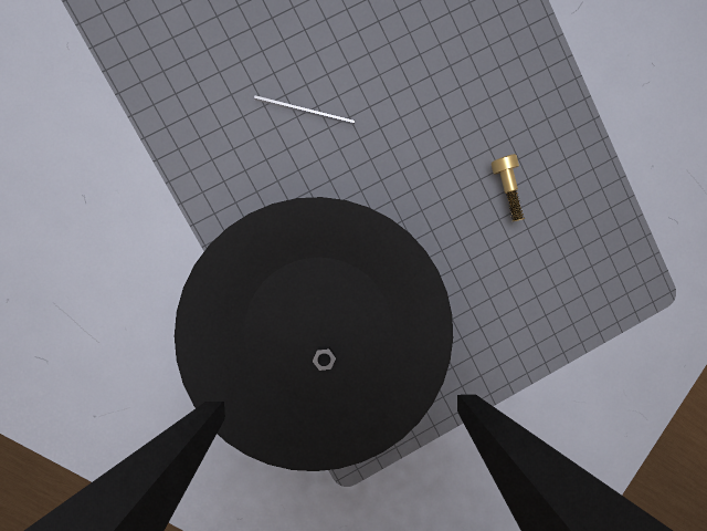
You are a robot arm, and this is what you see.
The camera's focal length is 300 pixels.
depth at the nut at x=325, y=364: 24.2 cm
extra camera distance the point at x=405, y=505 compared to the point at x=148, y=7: 3.6 cm
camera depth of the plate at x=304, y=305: 24.4 cm
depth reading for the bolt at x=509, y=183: 24.1 cm
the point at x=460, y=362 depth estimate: 26.0 cm
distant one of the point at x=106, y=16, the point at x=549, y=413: The point at x=549, y=413
